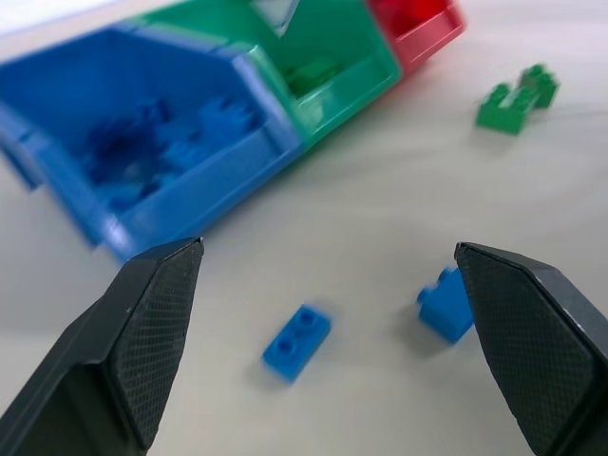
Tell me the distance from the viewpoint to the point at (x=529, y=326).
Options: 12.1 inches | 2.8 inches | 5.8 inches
2.8 inches

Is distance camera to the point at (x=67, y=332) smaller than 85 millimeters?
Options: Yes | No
Yes

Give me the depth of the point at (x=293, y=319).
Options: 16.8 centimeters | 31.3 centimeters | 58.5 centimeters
16.8 centimeters

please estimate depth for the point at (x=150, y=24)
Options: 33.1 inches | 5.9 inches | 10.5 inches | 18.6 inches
10.5 inches

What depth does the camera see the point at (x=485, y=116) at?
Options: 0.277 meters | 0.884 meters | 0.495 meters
0.277 meters

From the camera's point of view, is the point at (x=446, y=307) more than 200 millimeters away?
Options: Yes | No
No

